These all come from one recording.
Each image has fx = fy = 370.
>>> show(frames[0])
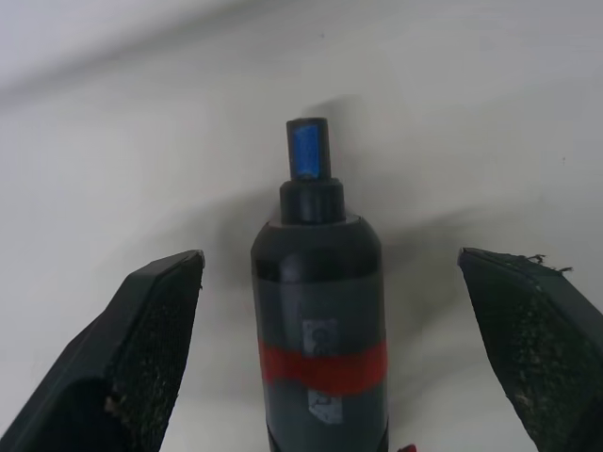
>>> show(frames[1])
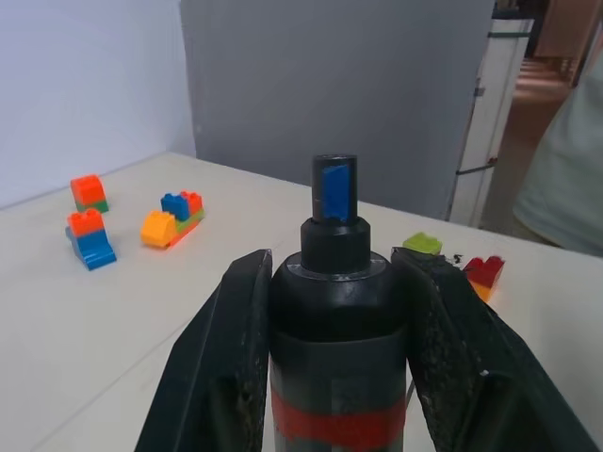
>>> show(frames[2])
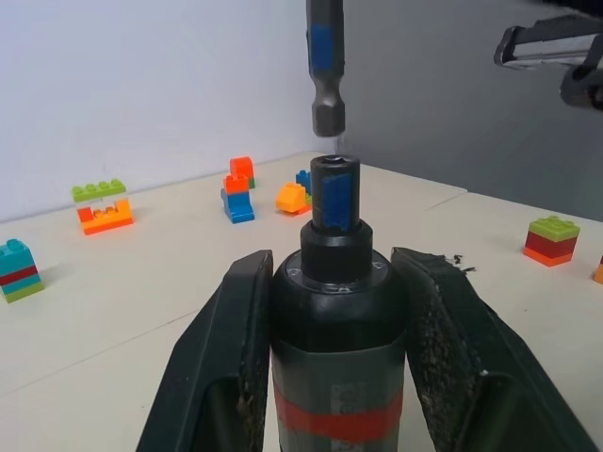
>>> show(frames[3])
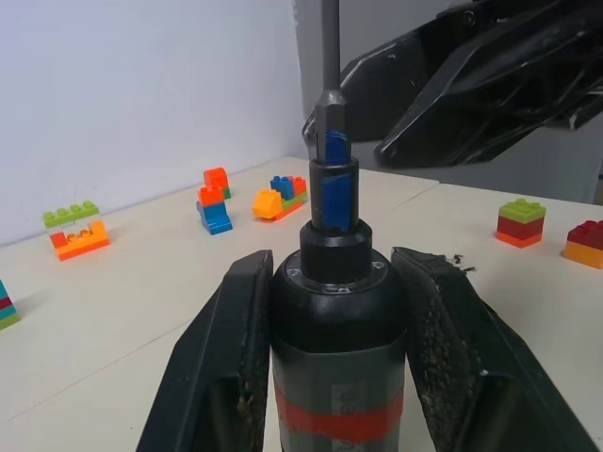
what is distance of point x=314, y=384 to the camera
Around 81 mm.

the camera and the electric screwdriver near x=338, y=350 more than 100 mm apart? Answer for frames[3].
No.

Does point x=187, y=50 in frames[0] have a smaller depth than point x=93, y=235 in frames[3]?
Yes.

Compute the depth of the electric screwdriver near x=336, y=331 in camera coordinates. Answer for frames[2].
Around 75 mm.

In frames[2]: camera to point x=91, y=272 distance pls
Around 379 mm.

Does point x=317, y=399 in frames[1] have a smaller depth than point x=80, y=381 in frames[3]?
Yes.

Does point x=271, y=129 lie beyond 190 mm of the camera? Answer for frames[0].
No.

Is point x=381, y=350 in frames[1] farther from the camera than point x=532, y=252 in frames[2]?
No.

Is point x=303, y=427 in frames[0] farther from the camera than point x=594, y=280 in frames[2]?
No.

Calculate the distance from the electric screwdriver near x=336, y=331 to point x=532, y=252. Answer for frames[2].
Around 361 mm.

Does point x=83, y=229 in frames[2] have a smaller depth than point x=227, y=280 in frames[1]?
No.

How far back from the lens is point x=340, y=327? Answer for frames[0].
Around 90 mm.

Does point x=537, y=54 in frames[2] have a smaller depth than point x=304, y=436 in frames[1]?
No.

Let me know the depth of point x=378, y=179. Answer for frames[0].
Around 111 mm.

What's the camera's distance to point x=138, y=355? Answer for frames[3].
Around 280 mm.

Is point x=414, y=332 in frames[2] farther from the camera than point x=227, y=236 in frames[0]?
No.

